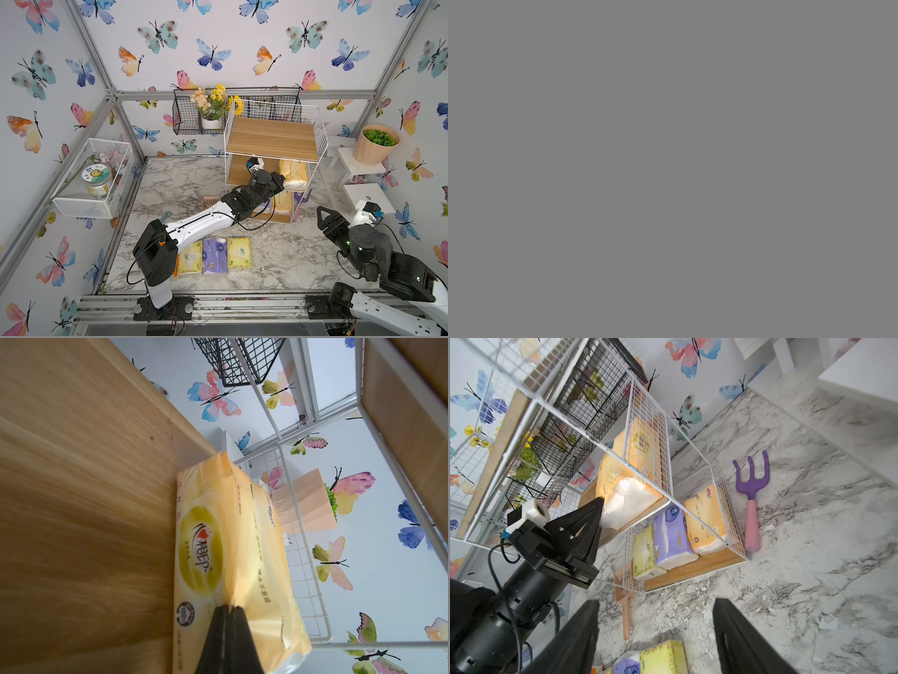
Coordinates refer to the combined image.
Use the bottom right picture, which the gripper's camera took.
To grasp the light orange tissue pack at pixel (628, 474), the jaws have to slide left.
To grasp the yellow-green pack at pixel (644, 550), the jaws have to slide left.
To grasp the purple pack at pixel (670, 533), the jaws have to slide right.
Ignoring sideways offset, the purple pack at pixel (670, 533) is ahead of the fingertips along the gripper's axis by 30.8 cm.
Along the tool axis, the light orange tissue pack at pixel (628, 474) sits beyond the tool tip by 13.9 cm.
The fingertips would draw level with the yellow-green pack at pixel (644, 550) after a forward move of 34.1 cm.
